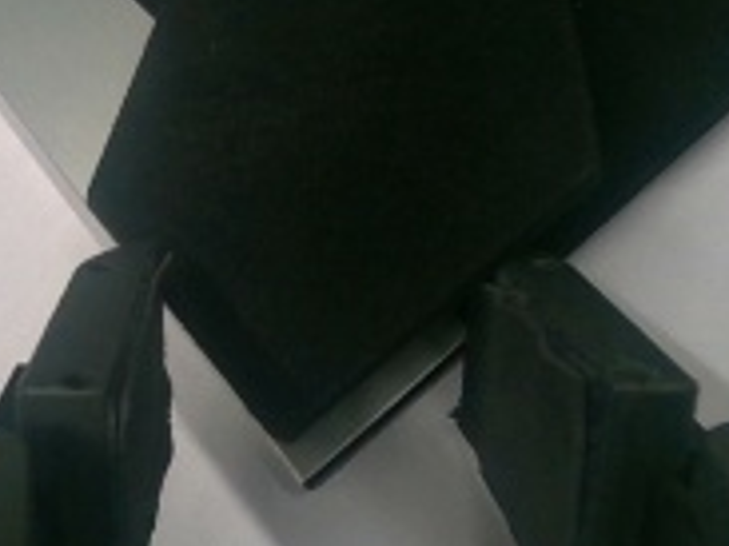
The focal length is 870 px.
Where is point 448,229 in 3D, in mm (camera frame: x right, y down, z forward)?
(9, -5, 101)

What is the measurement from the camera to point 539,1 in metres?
0.11

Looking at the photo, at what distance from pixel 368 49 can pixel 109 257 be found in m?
0.04

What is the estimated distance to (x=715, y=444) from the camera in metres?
0.07

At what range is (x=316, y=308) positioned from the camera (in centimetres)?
10.0

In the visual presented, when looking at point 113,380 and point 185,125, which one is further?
point 185,125

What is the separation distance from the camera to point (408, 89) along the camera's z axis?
110 mm

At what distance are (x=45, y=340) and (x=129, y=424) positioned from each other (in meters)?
0.01

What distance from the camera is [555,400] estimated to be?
76 mm

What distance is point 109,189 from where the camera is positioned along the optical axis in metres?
0.12

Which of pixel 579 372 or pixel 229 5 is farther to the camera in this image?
pixel 229 5

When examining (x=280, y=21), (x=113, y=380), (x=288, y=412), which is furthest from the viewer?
(x=280, y=21)

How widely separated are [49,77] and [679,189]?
0.10m

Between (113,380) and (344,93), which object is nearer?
(113,380)

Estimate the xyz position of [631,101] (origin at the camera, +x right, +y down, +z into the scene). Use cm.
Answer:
(3.2, -2.1, 10.9)

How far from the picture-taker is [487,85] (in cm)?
10.8

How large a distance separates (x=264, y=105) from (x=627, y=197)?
0.154 feet

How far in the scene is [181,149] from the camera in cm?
11.6

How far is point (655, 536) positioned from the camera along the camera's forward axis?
7.3cm

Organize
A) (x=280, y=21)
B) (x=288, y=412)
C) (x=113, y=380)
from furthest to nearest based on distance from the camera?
(x=280, y=21) > (x=288, y=412) > (x=113, y=380)

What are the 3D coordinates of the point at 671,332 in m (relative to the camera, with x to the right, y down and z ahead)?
(0.037, 0.007, 0.111)

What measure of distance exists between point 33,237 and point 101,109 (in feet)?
0.08
